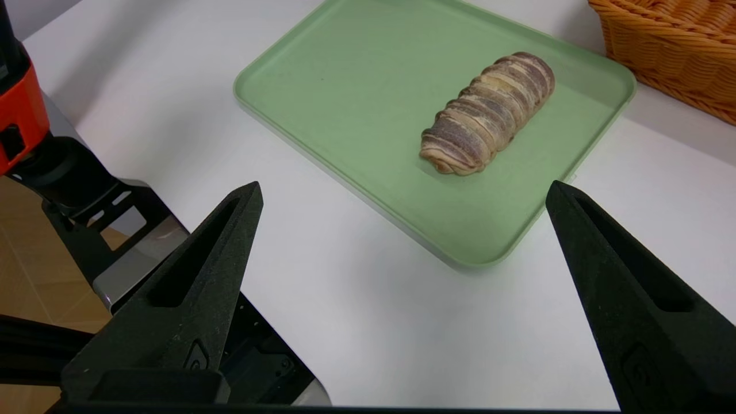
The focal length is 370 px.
<question>How far is the bare green tray at <351, 85> from the striped croissant-like bread at <479, 122>? Roughly is fine.</question>
<answer>172 mm</answer>
<question>What's the grasp width for the striped croissant-like bread? Roughly is fine.</question>
<answer>65 mm</answer>
<question>Please tell me how long the striped croissant-like bread is. Roughly is fine.</question>
<answer>147 mm</answer>
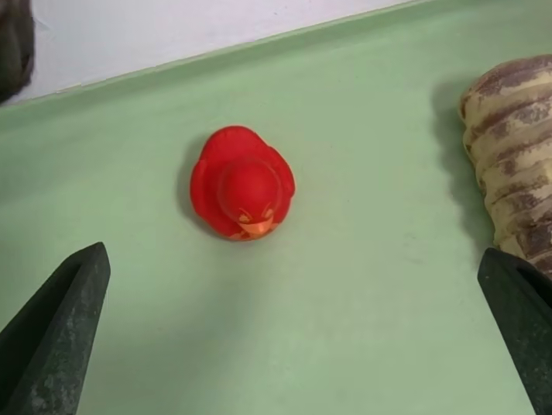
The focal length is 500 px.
<question>How far is the red rubber duck at <242, 185> from the tray at <304, 409>? Roughly is fine.</question>
<answer>102 mm</answer>
<question>What's the grasp width for the red rubber duck? Roughly is fine.</question>
<answer>46 mm</answer>
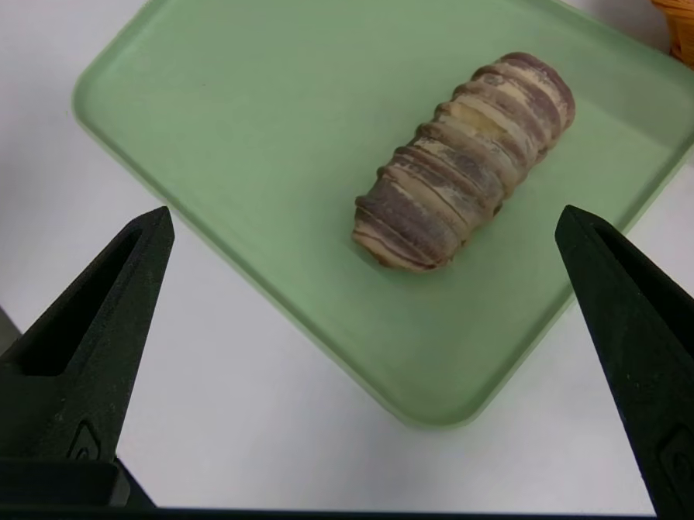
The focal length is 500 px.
<question>How far is the striped croissant-like bread at <451, 176> from the bare green tray at <275, 73>? Roughly is fine.</question>
<answer>168 mm</answer>
